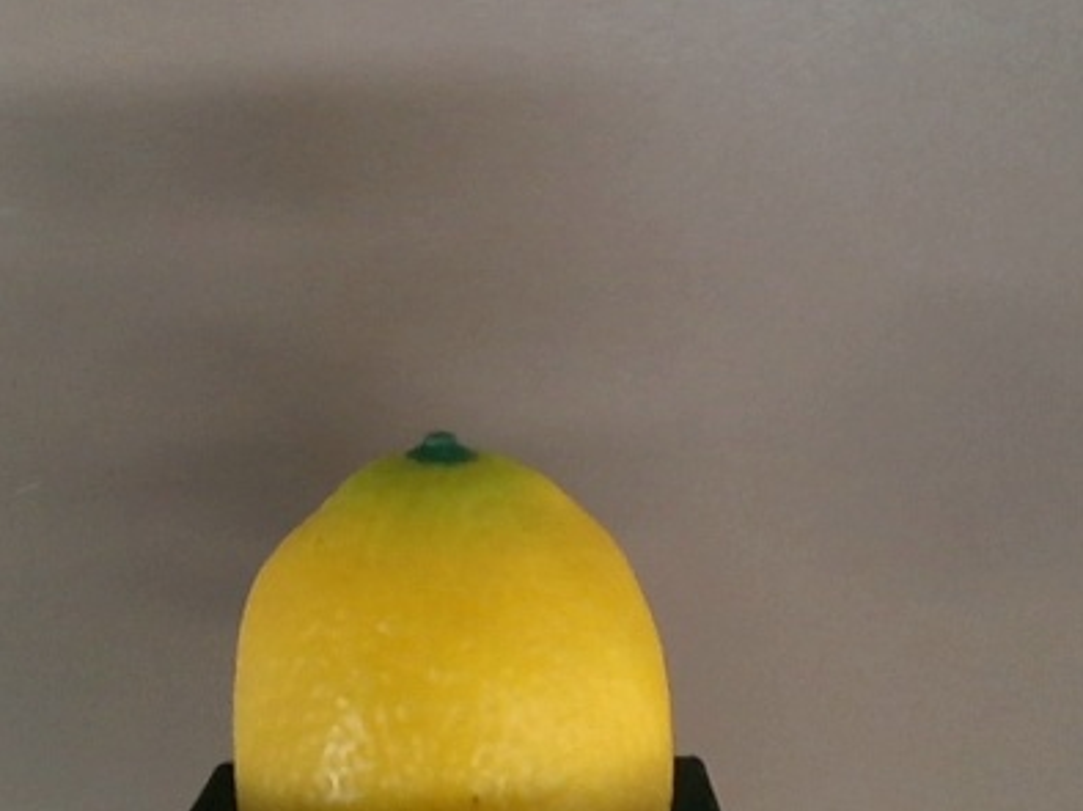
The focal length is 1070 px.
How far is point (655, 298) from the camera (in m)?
0.284
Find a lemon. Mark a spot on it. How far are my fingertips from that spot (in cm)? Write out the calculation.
Where the fingertips would meet: at (459, 806), depth ≈ 16.4 cm
Lemon: at (457, 751), depth ≈ 12.3 cm
Forward = object depth - fingertip depth = 12.3 - 16.4 = -4.1 cm
Right of the fingertips ≈ 0.3 cm
Down from the fingertips ≈ -2.1 cm
Total distance = √(forward² + right² + down²) = √((-4.1)² + 0.3² + (-2.1)²) = 4.6 cm
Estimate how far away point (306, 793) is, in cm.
12.8
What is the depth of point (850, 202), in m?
0.273
